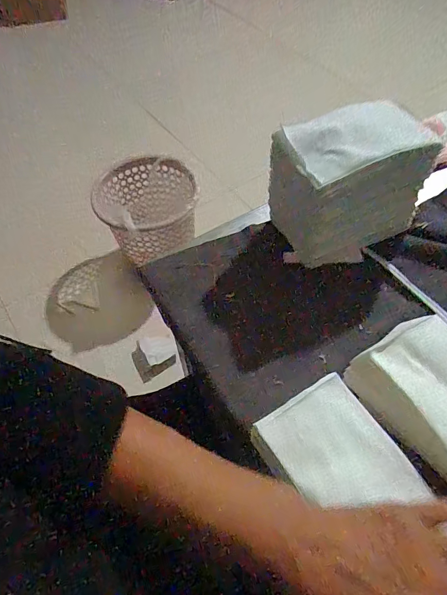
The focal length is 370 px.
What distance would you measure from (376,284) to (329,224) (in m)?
0.088

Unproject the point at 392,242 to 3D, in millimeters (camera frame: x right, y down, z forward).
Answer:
(198, -64, 445)

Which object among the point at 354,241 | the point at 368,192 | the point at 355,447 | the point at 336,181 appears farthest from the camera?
the point at 354,241

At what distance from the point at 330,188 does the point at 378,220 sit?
10.3cm

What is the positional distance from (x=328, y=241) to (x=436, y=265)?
0.129 metres

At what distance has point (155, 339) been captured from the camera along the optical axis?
96.1 cm

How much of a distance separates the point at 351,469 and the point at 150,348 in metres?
0.713

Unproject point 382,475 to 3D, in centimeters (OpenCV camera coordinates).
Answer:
(12.3, 13.8, 28.8)

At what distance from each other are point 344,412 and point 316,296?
134 millimetres

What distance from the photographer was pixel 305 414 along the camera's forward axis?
0.317 metres

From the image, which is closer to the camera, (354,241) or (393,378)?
(393,378)

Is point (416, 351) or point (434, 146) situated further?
point (434, 146)

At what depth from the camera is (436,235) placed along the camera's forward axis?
43.8cm

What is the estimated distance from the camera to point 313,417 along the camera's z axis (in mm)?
315

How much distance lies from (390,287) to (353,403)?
0.497ft

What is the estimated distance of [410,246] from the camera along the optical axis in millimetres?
437

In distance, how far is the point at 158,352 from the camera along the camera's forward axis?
94.3 cm

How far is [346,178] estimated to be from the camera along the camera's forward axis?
341mm

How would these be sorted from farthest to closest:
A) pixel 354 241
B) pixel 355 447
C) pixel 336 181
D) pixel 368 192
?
pixel 354 241 > pixel 368 192 > pixel 336 181 > pixel 355 447

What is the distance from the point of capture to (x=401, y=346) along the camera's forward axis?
32.9cm

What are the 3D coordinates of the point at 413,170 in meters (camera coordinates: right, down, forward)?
(0.189, -0.126, 0.381)

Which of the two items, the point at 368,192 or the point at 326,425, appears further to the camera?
the point at 368,192

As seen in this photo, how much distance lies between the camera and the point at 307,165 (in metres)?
0.351
